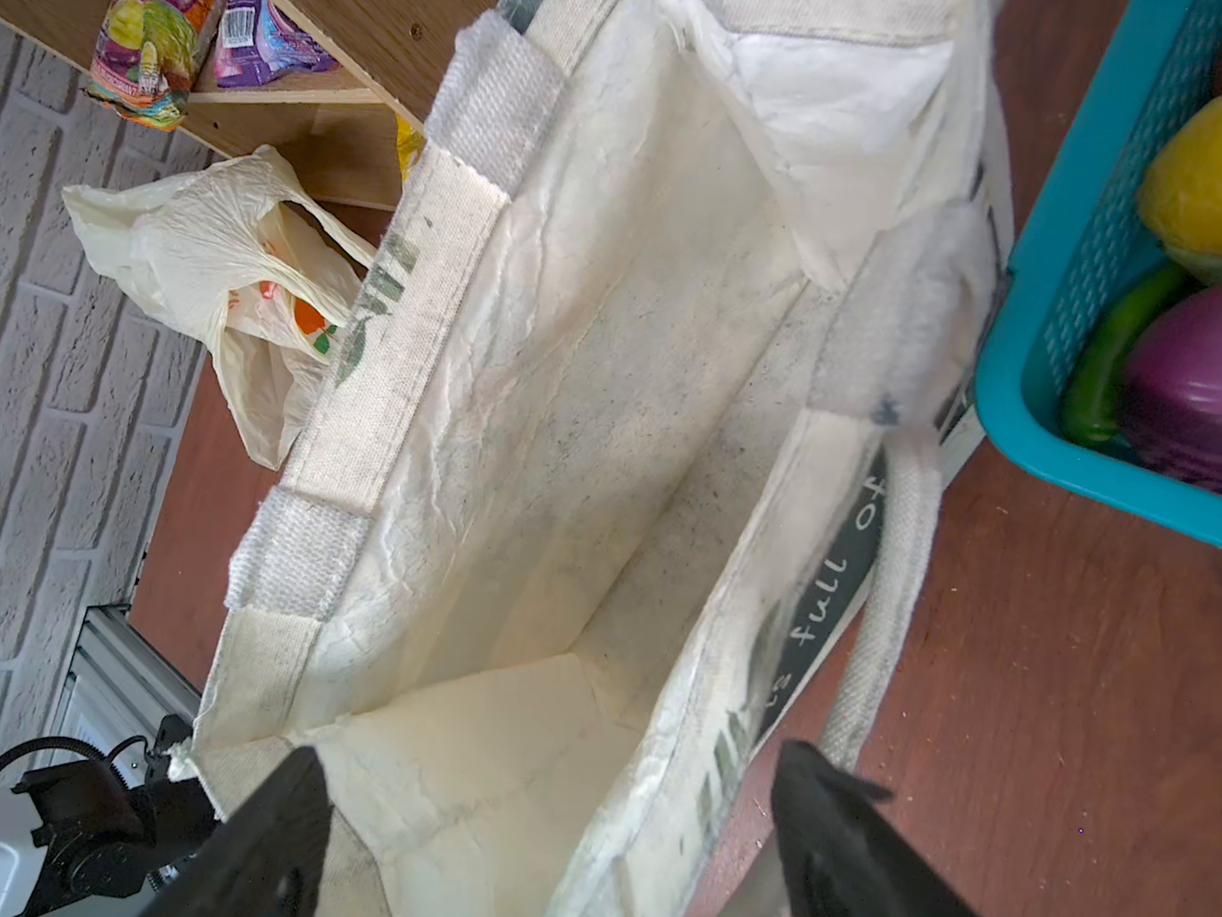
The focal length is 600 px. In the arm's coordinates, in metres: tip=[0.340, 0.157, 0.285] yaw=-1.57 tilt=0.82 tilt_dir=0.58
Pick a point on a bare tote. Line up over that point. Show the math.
Bare tote: at (562, 431)
Going straight down, the gripper lands at: (657, 707)
Error right in the picture ≈ -0.077 m
Error up in the picture ≈ 0.085 m
Picture right, in the arm's axes = (cos(yaw), sin(yaw)) = (cos(-1.57), sin(-1.57)) = (0.001, -1.000)
Picture up, in the arm's axes = (-sin(yaw), cos(yaw)) = (1.000, 0.001)
Move = error right × picture right + error up × picture up = -0.077 × (0.001, -1.000) + 0.085 × (1.000, 0.001) = (0.085, 0.077) m
Goal = tip + move = (0.340, 0.157) + (0.085, 0.077) = (0.425, 0.234) m
Length of the move = √(0.085² + 0.077²) = 0.115 m
Lined up already (within 0.02 m)? 0.115 ≥ 0.02, so no
